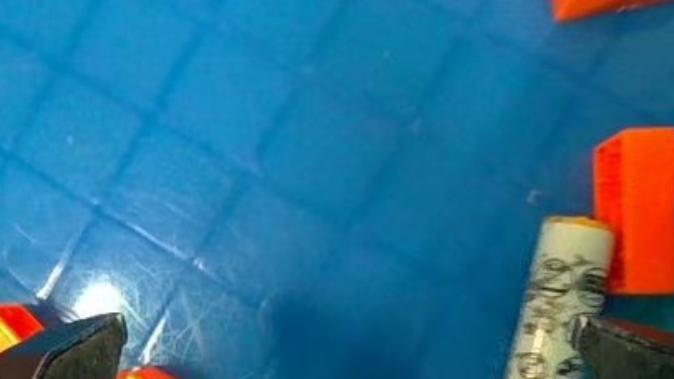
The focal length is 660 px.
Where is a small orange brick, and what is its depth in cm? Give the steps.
Location: (646, 210)
Edge pixels: (644, 127), (644, 295)
Size in pixels = 295 - 127 = 168 px
Real size: about 3.2 cm
Depth = focal length * real size / size in pixels = 660 * 3.2 / 168 = 12.6 cm
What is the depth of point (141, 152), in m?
0.153
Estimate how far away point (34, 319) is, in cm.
14.5
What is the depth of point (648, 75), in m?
0.134
